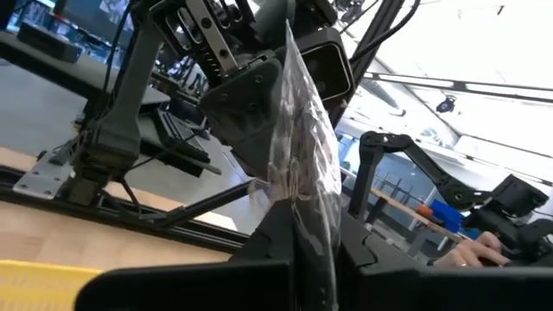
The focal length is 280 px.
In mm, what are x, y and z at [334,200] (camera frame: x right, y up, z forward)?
(16, -12, 80)

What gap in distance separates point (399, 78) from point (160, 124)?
4.764 meters

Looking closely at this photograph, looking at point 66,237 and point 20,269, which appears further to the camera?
point 66,237

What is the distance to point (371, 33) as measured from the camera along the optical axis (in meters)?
0.547

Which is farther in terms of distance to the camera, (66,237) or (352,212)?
(352,212)

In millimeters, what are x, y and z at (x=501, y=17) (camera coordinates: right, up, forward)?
(2509, 1583, 3117)

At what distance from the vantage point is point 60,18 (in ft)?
2.309

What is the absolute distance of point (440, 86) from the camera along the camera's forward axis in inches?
173.66

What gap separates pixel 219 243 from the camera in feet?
1.897

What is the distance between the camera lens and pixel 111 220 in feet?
1.540

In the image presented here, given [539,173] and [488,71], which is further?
[539,173]

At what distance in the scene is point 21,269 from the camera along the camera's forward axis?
0.257 metres

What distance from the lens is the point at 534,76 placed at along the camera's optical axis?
3.369 m

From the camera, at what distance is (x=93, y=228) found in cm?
44.3

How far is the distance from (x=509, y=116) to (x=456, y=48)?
1322mm

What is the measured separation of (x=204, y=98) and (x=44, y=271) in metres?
0.251

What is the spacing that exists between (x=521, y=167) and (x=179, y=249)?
562.9cm

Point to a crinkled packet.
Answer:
[302, 164]
